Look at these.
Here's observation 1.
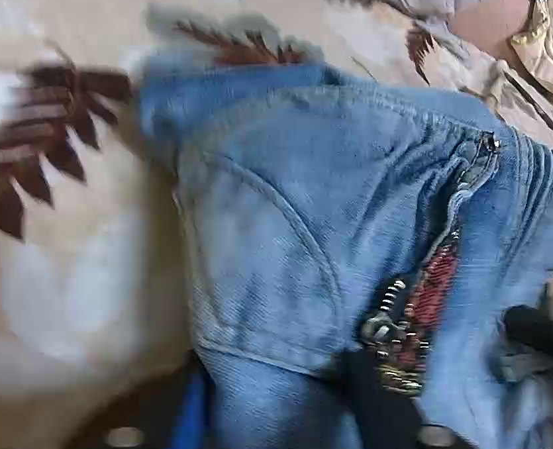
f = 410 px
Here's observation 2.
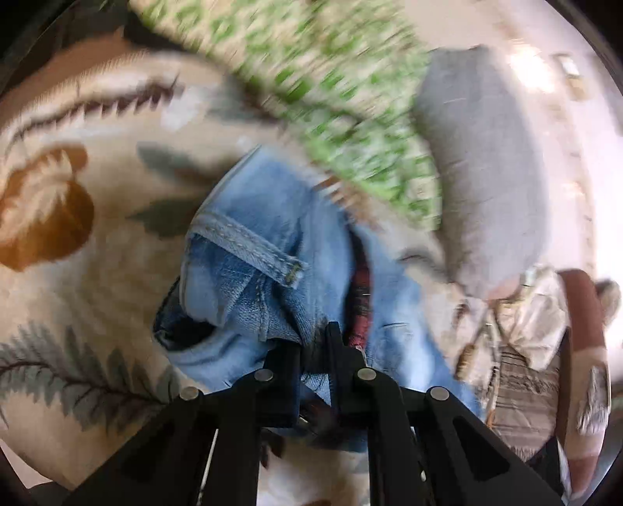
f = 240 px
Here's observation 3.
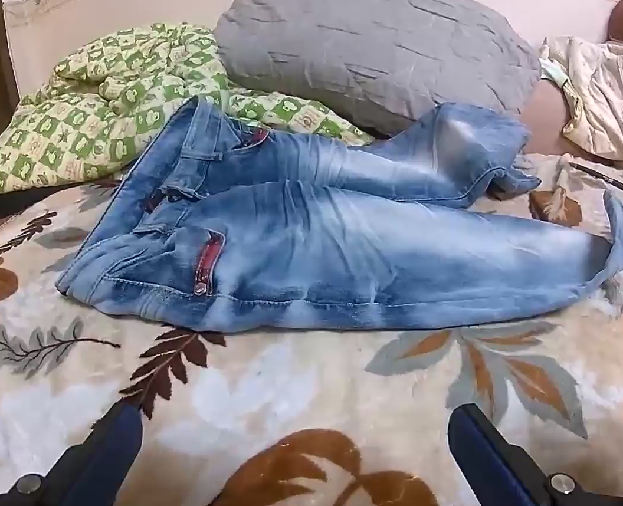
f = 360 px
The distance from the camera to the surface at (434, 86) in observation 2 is 11.8 inches.
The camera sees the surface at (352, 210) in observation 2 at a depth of 12.7 inches.
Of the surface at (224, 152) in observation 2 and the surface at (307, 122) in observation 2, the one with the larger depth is the surface at (307, 122) in observation 2.
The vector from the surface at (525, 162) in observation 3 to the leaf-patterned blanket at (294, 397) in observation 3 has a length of 21.8 inches.
